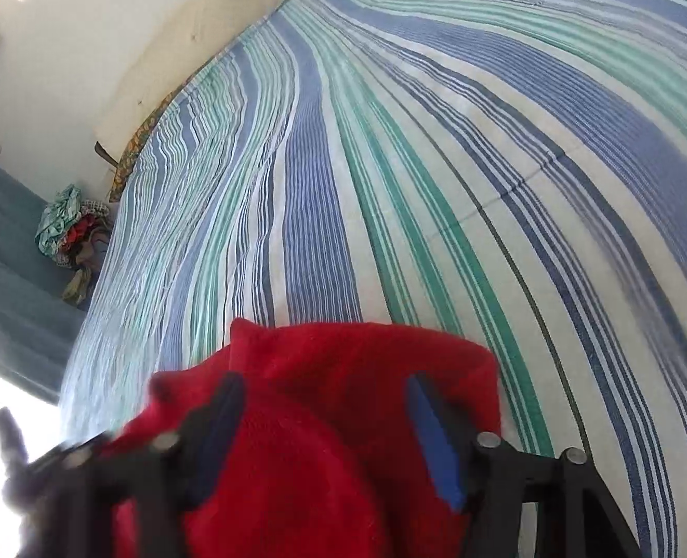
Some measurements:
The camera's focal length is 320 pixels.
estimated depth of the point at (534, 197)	12.8 cm
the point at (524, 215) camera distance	12.7 cm
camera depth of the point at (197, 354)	24.4 cm
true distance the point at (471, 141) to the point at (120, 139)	173.4 cm
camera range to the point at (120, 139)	123.6 cm
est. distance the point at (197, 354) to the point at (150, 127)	138.1 cm
